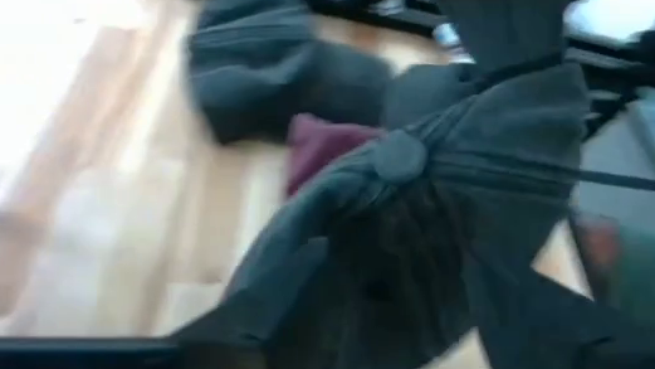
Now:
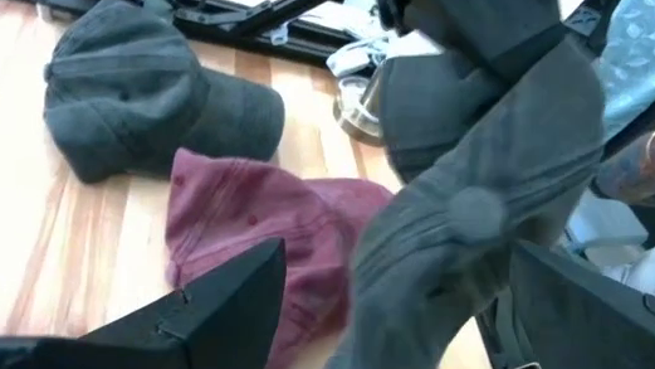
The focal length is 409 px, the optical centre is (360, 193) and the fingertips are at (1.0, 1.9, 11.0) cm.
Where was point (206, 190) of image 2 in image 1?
[322, 154]
